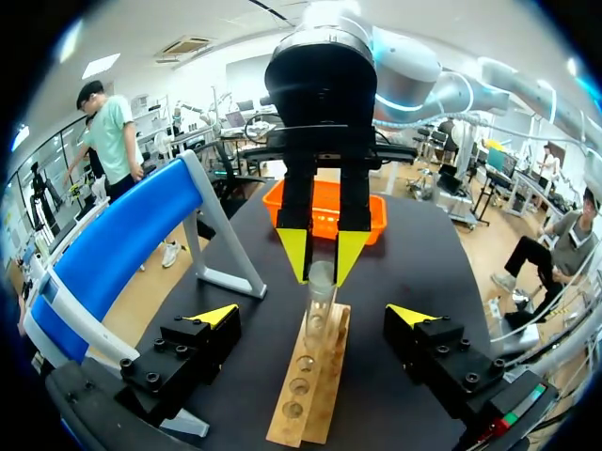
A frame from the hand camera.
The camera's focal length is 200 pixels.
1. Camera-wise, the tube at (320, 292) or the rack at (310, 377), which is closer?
That's the tube.
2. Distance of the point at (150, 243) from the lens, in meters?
About 0.16 meters from the camera.
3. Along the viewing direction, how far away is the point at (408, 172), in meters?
Estimated at 3.01 meters.
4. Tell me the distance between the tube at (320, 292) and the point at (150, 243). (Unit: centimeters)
~18 centimeters
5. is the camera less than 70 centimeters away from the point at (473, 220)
no
